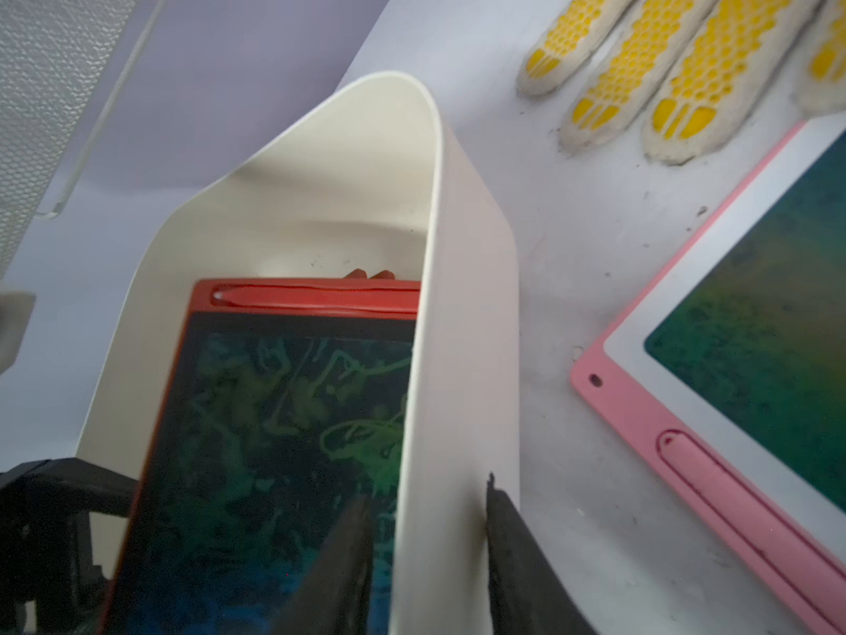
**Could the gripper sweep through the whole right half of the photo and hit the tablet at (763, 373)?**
Yes

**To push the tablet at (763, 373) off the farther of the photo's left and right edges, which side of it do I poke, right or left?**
Right

